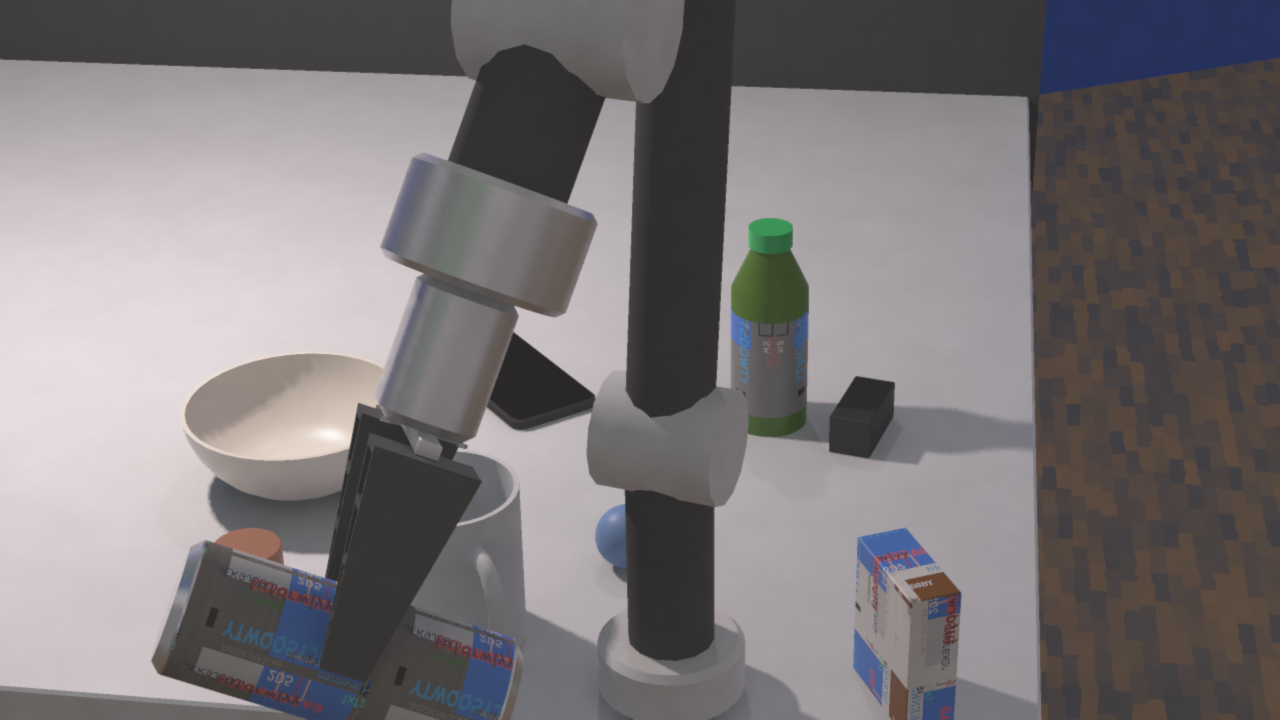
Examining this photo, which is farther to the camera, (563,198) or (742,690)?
(742,690)

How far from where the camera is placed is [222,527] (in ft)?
4.593

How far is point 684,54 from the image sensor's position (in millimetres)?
1068

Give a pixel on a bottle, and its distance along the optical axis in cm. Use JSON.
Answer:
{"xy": [770, 331], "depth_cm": 145.4}

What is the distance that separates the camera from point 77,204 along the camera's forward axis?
1873 millimetres

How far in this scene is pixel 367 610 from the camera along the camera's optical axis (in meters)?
0.791

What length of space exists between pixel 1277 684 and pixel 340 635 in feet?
6.437

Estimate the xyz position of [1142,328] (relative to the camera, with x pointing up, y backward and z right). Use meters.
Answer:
(0.049, -3.356, 0.780)

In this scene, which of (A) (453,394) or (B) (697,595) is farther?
(B) (697,595)

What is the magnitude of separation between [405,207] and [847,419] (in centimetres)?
69.7

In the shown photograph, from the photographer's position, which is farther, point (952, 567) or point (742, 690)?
point (952, 567)

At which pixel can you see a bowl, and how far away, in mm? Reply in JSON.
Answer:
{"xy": [280, 421], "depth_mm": 1494}

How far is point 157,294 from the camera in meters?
1.710

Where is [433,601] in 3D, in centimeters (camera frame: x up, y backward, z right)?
(-13.7, -122.9, -11.7)

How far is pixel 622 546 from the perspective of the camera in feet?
4.349

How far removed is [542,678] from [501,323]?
19.11 inches

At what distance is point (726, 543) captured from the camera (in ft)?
4.502

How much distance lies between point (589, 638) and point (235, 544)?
227 mm

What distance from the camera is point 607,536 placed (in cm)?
132.9
